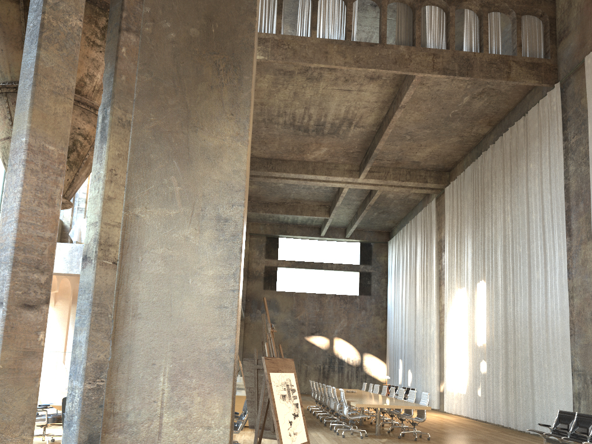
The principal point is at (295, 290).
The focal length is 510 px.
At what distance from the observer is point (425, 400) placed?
11.3 metres

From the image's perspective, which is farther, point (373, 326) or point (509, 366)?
point (373, 326)

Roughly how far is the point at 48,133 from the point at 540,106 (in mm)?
13067

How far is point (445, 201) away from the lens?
65.4 feet

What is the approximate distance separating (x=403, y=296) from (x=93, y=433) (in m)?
21.0

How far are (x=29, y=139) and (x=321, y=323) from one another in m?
25.0

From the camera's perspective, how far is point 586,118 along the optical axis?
457 inches

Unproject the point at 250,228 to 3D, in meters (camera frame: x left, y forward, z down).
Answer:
(2.55, 28.55, -3.52)

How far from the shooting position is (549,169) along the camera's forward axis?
1269cm

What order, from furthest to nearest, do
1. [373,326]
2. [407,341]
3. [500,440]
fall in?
1. [373,326]
2. [407,341]
3. [500,440]

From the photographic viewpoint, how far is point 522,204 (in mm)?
13922

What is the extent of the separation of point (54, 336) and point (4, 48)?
854 cm

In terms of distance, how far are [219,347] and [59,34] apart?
287 centimetres

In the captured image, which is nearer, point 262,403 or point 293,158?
point 262,403

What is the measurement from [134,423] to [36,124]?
2523 mm

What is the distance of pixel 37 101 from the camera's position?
3915mm

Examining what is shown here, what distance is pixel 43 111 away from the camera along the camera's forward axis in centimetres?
395

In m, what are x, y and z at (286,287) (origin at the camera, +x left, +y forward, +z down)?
(1.08, 57.43, -0.35)

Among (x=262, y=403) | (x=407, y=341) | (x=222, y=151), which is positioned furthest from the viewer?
(x=407, y=341)

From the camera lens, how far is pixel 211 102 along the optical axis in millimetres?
4808

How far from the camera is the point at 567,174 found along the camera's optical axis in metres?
12.2

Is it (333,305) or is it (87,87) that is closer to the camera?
(87,87)

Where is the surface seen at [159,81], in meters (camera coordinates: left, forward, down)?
(1.29, 4.80, -1.97)
